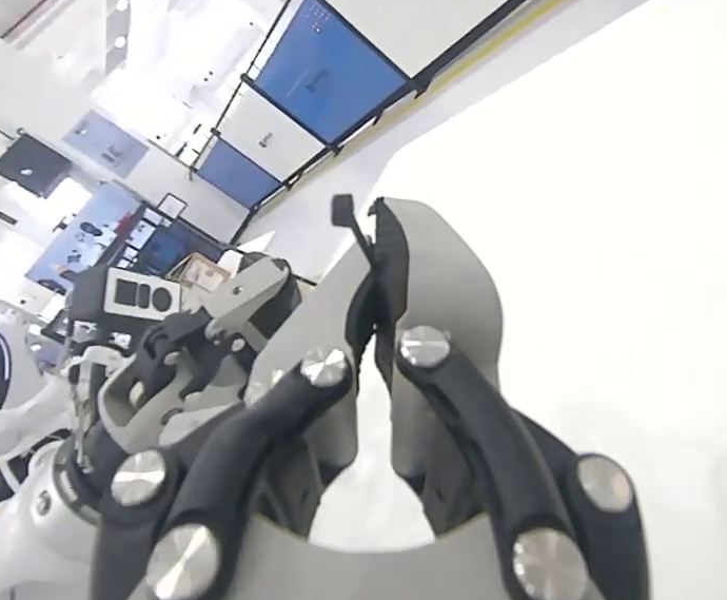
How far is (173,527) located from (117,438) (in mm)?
241

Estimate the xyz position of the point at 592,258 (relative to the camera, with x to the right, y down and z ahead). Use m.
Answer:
(0.153, -0.029, 0.296)

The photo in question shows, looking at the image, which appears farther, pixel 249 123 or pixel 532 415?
pixel 249 123

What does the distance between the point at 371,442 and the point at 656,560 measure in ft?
0.788

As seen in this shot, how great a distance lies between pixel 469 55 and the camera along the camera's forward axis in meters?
2.134

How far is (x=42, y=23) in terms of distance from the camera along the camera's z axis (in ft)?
13.210

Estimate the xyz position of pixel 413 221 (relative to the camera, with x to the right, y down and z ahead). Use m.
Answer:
(0.013, -0.020, 0.111)

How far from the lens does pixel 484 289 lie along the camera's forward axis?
0.099 metres

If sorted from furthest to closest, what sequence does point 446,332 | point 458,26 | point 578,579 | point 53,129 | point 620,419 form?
1. point 53,129
2. point 458,26
3. point 620,419
4. point 446,332
5. point 578,579

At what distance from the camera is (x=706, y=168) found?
0.818 feet

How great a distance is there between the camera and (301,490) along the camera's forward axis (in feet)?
0.292

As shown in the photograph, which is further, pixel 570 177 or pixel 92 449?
pixel 570 177

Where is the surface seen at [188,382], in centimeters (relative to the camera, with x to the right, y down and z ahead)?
(-9.5, 4.2, 28.3)

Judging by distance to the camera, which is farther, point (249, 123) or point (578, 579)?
point (249, 123)

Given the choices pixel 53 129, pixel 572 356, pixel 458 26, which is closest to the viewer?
pixel 572 356

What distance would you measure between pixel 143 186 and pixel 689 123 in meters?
3.809

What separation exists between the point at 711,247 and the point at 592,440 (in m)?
0.119

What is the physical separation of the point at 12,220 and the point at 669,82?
185.48 inches

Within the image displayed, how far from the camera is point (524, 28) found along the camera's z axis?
184.4 cm

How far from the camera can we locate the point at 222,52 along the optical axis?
4.948 meters

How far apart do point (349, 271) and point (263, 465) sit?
5.1 cm

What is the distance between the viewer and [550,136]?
406 mm

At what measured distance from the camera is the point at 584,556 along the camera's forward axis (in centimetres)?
6.5
